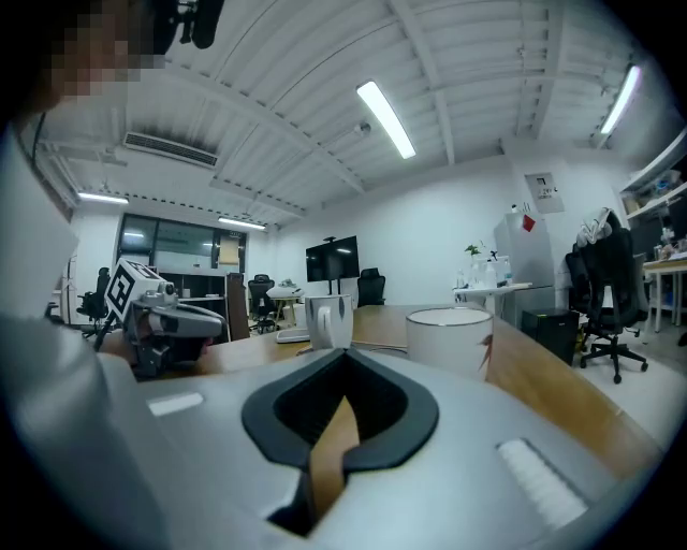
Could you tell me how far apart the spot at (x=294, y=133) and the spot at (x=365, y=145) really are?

~111 centimetres

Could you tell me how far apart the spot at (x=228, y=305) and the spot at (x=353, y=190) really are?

~327 centimetres

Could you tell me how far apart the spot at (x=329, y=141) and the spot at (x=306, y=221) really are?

~235 centimetres

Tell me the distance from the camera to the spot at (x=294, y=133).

~179 centimetres

